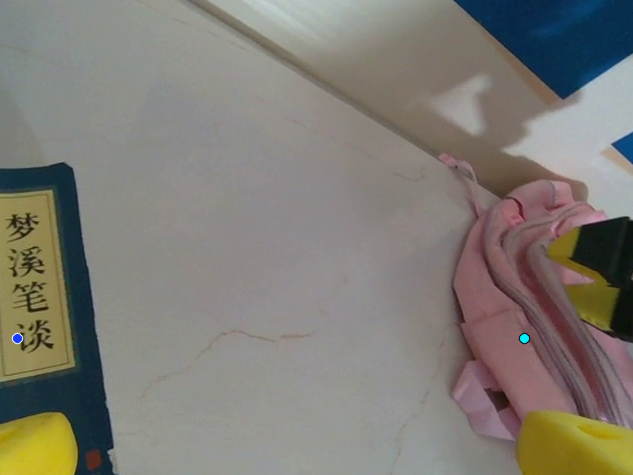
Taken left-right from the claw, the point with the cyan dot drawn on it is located 0.201 metres right.
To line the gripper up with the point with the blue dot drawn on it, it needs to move 0.126 metres left.
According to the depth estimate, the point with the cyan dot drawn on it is 0.380 metres from the camera.
